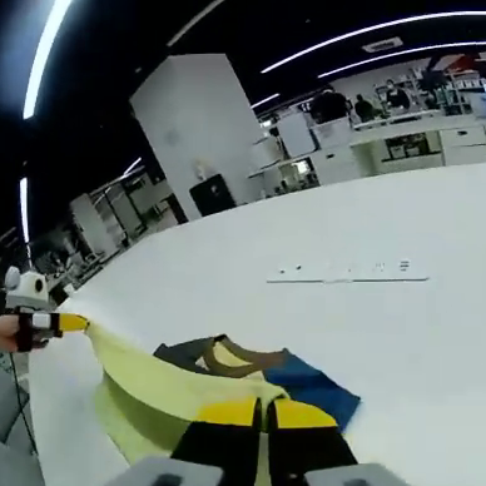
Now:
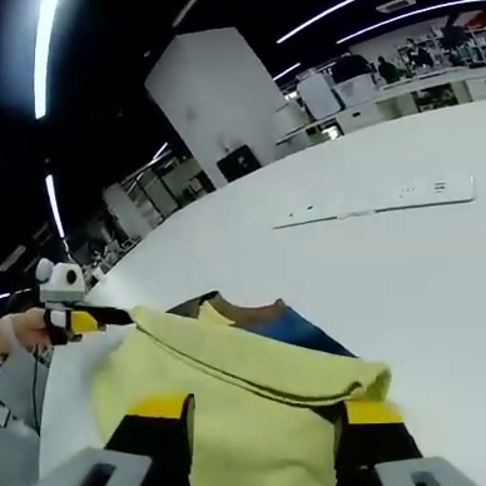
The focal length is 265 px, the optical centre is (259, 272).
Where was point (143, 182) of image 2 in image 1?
[110, 195]
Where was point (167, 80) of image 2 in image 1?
[153, 100]
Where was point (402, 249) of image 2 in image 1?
[372, 316]
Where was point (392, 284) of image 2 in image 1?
[365, 343]
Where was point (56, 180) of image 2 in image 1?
[30, 185]
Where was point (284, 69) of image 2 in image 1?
[264, 98]
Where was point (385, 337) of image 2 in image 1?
[361, 378]
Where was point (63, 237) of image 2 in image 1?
[27, 242]
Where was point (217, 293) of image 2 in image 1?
[225, 336]
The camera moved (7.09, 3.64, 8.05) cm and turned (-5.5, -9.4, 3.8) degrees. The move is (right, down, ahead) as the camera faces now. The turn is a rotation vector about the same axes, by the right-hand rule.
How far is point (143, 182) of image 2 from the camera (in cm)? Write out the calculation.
In image 1: (110, 195)
Lens distortion: too large to triangulate
Estimated depth ~ 501.6 cm
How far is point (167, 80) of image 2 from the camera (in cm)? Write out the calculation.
In image 1: (153, 100)
Lens distortion: too large to triangulate
Estimated depth ~ 240.0 cm
